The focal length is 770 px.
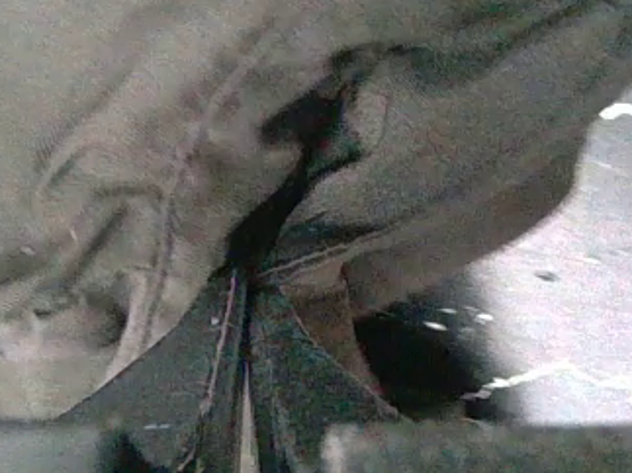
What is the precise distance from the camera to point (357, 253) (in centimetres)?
14.9

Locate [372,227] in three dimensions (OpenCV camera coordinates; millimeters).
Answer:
(10, -2, 144)

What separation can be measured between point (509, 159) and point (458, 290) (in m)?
0.058

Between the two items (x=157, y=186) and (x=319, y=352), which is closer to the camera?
(x=319, y=352)

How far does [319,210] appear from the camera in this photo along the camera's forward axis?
142 mm

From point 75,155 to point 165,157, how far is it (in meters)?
0.020

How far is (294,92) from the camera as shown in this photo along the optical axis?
136 mm

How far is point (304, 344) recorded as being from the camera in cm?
10.2

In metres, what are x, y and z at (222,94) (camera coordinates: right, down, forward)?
(-0.017, -0.026, 0.137)

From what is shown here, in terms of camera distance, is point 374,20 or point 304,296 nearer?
point 374,20

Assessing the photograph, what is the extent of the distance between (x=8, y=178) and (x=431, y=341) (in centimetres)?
11.2

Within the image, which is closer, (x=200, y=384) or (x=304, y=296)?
(x=200, y=384)

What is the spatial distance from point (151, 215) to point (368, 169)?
0.046 meters

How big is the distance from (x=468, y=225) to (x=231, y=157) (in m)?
0.049

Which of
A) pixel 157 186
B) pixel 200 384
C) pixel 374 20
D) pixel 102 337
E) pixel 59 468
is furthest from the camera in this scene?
pixel 102 337

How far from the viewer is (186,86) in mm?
138

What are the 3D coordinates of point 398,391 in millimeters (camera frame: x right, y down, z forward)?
(22, 43, 217)

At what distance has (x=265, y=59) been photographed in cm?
13.3

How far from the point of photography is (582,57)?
4.90 inches

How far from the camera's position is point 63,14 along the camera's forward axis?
0.137 metres

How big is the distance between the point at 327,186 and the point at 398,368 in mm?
89

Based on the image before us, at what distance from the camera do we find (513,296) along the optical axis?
0.185 m

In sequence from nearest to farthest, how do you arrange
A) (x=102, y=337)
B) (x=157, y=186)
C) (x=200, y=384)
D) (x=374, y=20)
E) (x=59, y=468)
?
(x=59, y=468) → (x=200, y=384) → (x=374, y=20) → (x=157, y=186) → (x=102, y=337)
